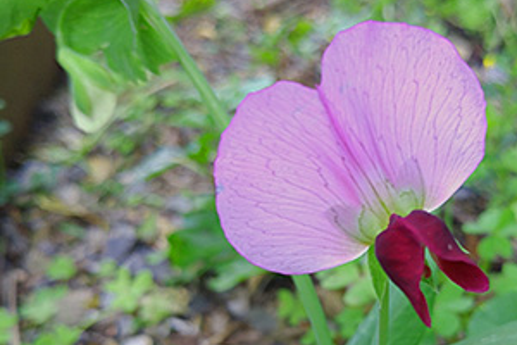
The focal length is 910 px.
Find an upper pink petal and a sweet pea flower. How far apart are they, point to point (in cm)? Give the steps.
Upper pink petal: pixel (286, 183), depth ≈ 8.8 cm
Sweet pea flower: pixel (359, 161), depth ≈ 9.0 cm
Offset across the image ≈ 0.7 cm
Depth offset = 9.0 - 8.8 = 0.2 cm
Distance = √(offset across the image² + depth offset²) = √(0.7² + 0.2²) = 0.7 cm
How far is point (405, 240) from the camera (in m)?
0.088
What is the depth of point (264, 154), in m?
0.087
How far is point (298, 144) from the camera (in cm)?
8.8
